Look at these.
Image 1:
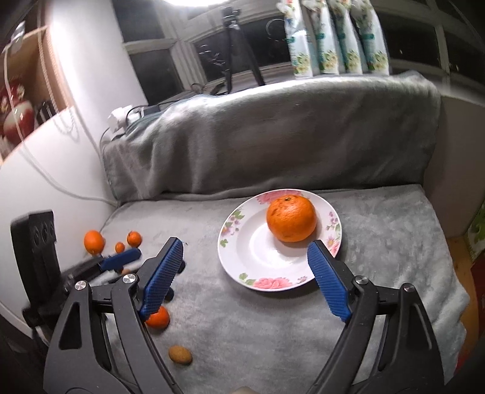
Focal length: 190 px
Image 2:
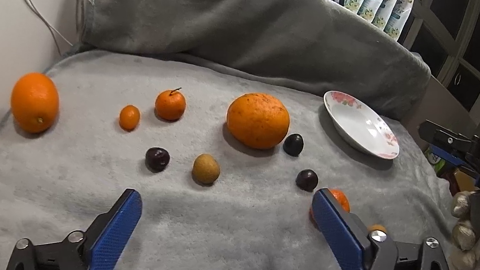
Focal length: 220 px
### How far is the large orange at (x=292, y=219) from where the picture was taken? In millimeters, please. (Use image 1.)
232

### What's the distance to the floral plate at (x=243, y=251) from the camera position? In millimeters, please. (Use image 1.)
268

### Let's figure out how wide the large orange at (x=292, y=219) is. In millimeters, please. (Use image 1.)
74

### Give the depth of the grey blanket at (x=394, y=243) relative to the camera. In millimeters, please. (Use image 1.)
195

